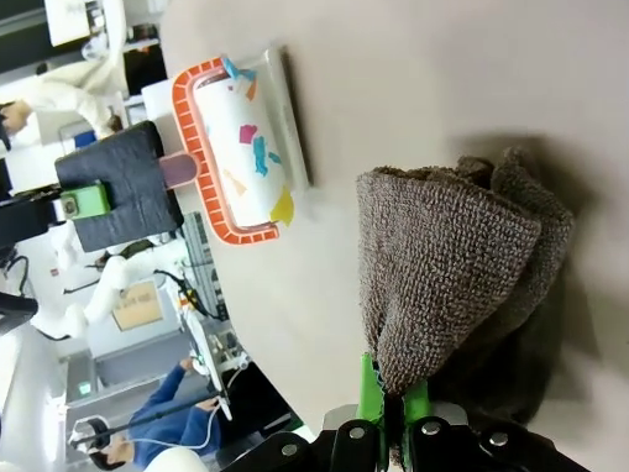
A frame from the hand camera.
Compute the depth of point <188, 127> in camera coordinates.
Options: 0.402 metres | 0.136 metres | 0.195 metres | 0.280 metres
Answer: 0.280 metres
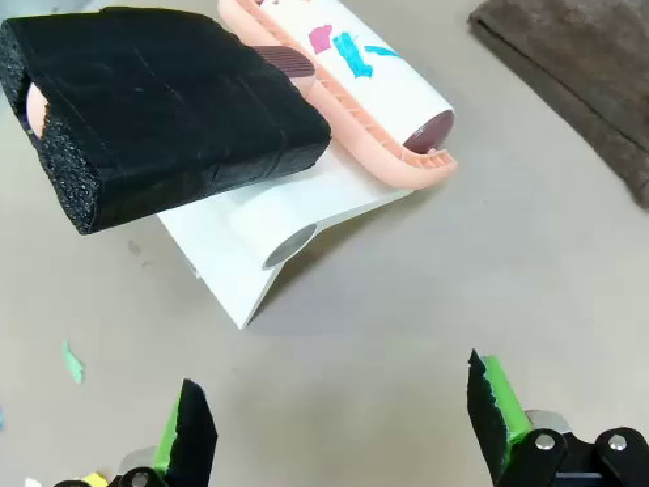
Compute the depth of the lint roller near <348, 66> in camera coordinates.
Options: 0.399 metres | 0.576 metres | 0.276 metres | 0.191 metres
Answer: 0.191 metres
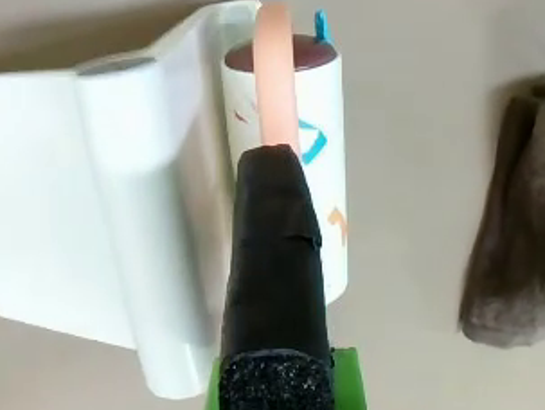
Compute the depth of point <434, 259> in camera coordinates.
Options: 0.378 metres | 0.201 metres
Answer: 0.378 metres
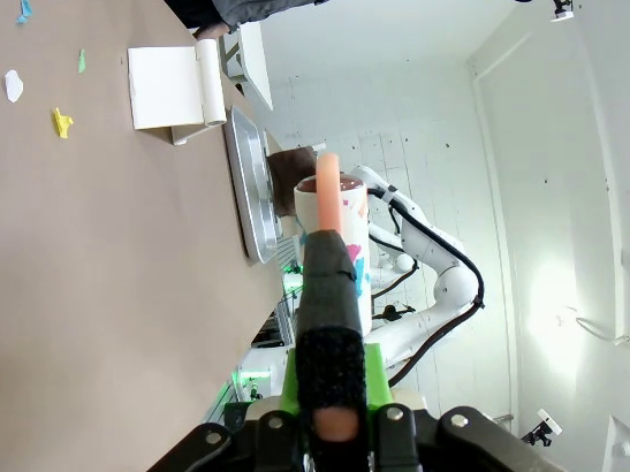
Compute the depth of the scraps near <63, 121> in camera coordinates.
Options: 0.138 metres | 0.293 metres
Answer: 0.293 metres
